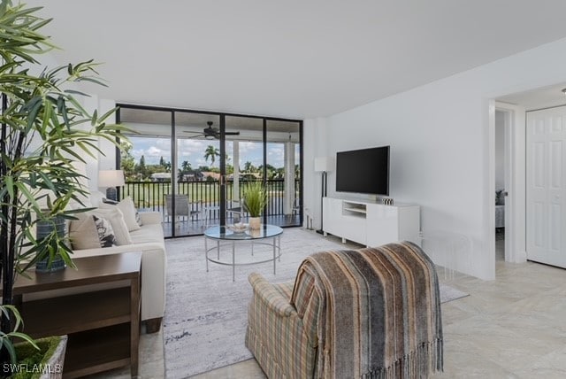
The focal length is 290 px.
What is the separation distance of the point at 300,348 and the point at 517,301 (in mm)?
2543

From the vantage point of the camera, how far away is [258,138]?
19.9 feet

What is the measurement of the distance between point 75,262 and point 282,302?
1.37m

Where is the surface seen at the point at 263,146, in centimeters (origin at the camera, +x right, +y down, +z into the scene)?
(-41, -88, 599)

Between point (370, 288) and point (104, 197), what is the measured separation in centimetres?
426

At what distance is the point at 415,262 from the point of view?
1334 millimetres

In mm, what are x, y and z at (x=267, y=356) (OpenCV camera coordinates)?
(-87, 932, 1637)

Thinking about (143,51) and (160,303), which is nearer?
(160,303)

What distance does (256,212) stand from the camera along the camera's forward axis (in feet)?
11.9

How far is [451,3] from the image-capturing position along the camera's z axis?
6.86 ft

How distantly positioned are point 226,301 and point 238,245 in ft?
6.30

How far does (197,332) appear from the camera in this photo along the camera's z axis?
2195 millimetres

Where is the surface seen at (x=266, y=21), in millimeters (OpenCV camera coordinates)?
(-130, -1332, 2326)

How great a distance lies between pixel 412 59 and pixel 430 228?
2.12 meters

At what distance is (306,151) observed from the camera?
249 inches

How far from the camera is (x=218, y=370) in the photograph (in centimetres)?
176

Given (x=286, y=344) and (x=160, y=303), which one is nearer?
(x=286, y=344)

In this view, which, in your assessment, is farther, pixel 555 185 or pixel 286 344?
pixel 555 185

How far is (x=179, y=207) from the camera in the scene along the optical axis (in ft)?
17.8

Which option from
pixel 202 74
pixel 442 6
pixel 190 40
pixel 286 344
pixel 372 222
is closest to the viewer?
pixel 286 344

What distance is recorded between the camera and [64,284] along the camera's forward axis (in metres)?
1.54

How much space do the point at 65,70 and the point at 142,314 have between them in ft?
10.4

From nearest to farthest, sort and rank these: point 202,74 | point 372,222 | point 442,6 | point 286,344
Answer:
point 286,344 → point 442,6 → point 202,74 → point 372,222
